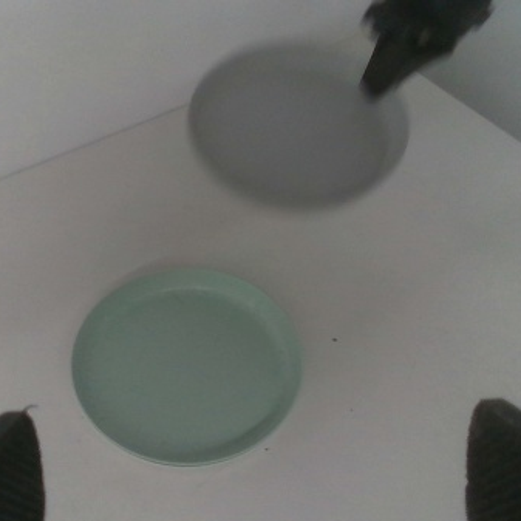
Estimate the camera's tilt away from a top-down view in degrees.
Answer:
41
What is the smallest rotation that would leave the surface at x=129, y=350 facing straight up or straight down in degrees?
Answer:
1
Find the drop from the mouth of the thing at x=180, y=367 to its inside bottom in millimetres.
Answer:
12
